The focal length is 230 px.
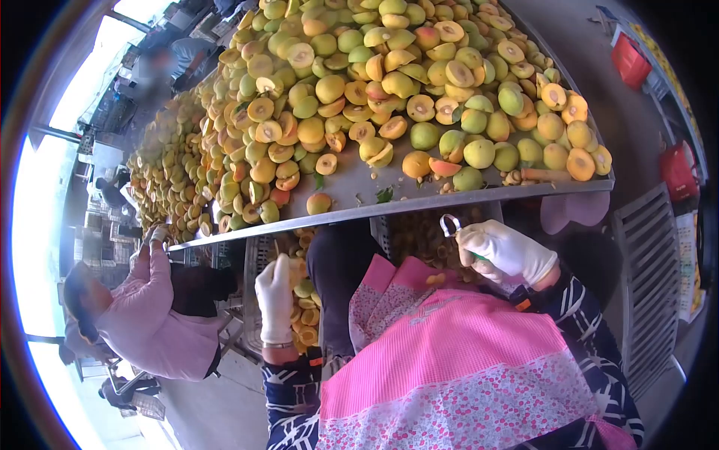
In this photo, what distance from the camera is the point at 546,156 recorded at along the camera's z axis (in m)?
0.34

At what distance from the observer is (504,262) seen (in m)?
0.26

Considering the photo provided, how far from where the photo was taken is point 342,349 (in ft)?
1.51

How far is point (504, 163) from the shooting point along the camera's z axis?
38.2 cm

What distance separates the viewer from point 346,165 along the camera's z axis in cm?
53.7

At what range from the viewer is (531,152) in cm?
35.2

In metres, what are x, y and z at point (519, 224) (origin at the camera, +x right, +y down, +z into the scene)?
(0.548, -0.048, 0.682)

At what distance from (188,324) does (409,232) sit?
2.952ft

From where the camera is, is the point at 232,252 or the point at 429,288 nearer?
the point at 429,288

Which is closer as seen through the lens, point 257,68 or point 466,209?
point 257,68

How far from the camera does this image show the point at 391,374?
0.21 metres

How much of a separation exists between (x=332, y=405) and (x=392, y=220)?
64.7 cm

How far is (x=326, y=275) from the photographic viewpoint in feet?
1.53

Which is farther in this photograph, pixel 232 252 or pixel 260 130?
pixel 232 252

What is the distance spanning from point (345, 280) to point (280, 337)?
16.8 cm

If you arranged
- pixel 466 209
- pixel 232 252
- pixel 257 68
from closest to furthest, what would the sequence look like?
1. pixel 257 68
2. pixel 466 209
3. pixel 232 252

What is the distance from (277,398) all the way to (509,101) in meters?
0.70

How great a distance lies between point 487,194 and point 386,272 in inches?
10.05

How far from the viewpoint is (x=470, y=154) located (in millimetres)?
374

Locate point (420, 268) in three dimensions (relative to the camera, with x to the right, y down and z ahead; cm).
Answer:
(12.7, 7.0, 51.6)

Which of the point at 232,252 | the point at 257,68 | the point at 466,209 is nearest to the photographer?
the point at 257,68

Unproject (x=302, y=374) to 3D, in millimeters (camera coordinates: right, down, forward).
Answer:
(-114, 247, 353)

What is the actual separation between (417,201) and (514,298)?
0.24 m
